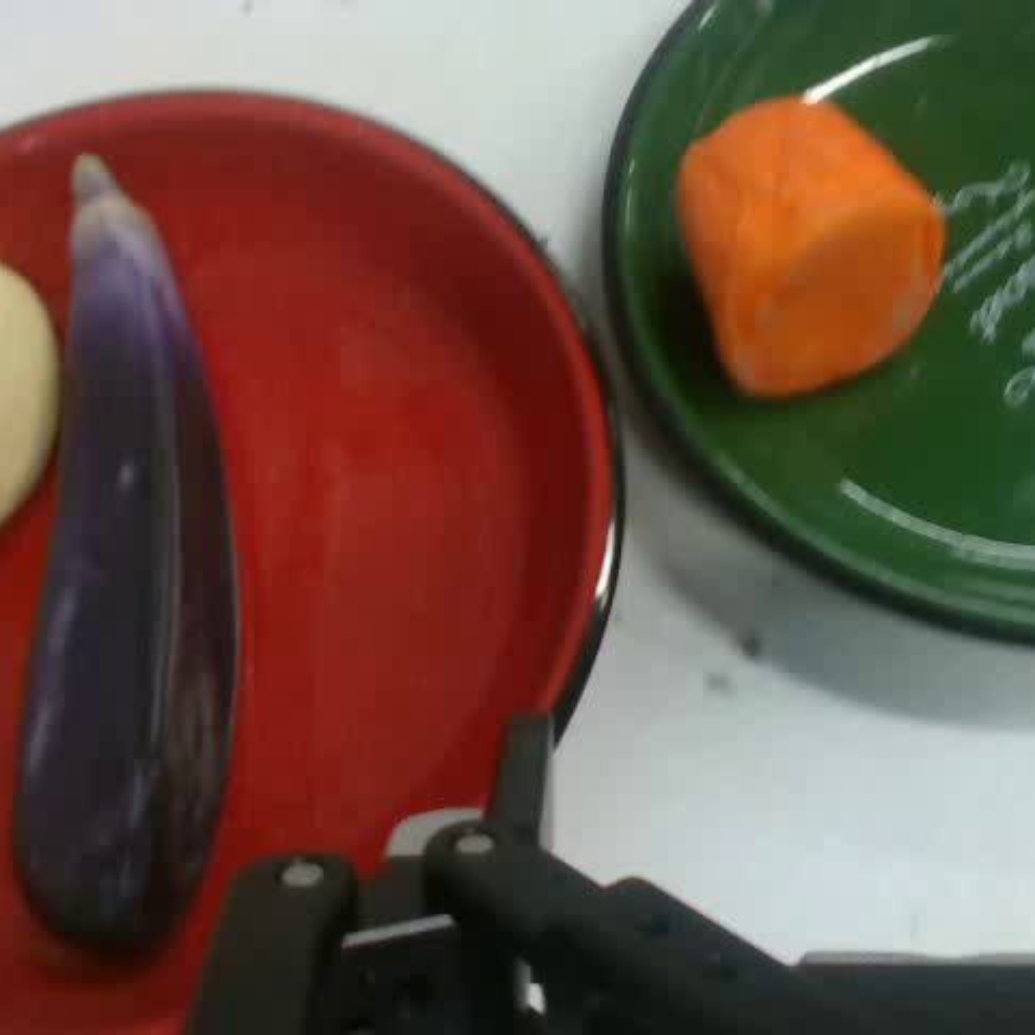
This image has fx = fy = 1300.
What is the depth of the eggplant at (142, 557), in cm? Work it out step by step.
Physical size ≈ 16.4 cm
Endpoints: (105, 952), (170, 272)
Apparent size = sqrt((170 - 105)^2 + (952 - 272)^2) = 683 px
Depth = focal length * physical size / apparent size = 1300 * 16.4 / 683 = 31.2 cm
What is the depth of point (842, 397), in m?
0.33
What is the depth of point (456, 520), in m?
0.33
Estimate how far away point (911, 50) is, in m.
0.36
